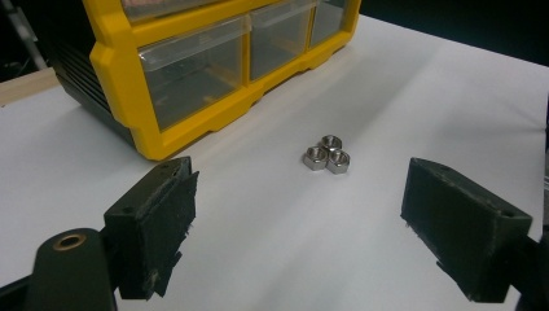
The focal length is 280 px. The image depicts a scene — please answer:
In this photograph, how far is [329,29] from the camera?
1.379 ft

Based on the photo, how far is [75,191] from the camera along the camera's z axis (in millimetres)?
235

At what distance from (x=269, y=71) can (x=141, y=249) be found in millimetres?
308

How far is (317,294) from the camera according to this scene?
19.2 centimetres

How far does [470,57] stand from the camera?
1.569ft

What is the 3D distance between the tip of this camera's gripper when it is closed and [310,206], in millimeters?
136

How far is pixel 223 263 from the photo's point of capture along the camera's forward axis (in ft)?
0.664

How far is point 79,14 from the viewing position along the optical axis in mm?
177

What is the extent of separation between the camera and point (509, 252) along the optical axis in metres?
0.064

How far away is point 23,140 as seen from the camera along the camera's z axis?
270mm

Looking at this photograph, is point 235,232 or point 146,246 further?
point 235,232

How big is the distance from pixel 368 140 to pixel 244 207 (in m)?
0.159

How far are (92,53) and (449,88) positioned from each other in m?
0.431

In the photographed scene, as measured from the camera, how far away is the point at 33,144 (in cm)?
26.7

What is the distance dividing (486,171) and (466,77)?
0.211 m

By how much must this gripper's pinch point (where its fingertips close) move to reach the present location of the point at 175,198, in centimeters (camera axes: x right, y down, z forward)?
(-3.8, 0.5, -3.3)

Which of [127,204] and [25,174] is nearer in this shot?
[127,204]

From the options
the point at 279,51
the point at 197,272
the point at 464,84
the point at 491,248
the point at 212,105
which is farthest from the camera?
the point at 464,84

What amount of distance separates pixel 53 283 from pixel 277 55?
33.1 centimetres

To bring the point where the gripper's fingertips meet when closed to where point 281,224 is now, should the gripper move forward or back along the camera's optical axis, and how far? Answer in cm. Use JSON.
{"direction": "forward", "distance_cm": 11.5}

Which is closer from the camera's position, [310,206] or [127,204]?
[127,204]

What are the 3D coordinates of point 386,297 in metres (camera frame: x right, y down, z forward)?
(0.078, 0.098, 0.194)

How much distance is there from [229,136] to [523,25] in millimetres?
923

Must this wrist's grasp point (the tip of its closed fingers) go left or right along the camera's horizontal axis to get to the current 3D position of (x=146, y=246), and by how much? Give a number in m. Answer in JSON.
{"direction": "left", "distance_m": 0.039}

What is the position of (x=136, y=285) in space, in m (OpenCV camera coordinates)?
(-0.033, 0.031, 0.067)

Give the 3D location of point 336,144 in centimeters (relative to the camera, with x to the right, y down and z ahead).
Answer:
(6.2, -1.1, 28.4)

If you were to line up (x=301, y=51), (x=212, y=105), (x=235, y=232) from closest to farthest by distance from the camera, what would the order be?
(x=235, y=232)
(x=212, y=105)
(x=301, y=51)
